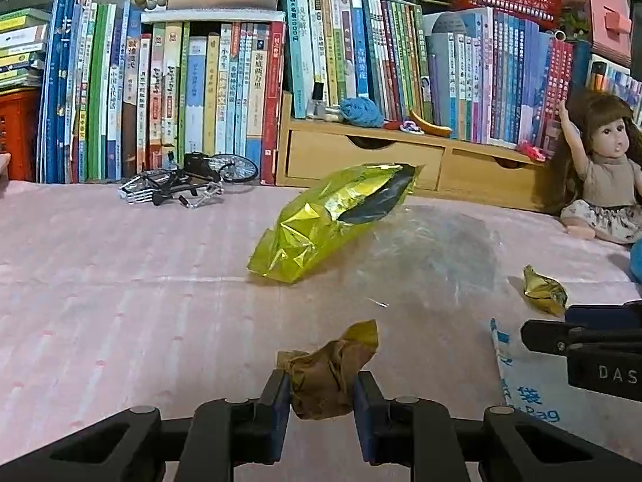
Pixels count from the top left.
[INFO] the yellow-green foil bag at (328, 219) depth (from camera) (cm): 30
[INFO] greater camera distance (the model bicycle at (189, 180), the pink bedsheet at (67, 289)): model bicycle
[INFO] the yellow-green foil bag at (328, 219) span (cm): 14
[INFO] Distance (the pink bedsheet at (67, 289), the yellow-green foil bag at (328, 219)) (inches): 8
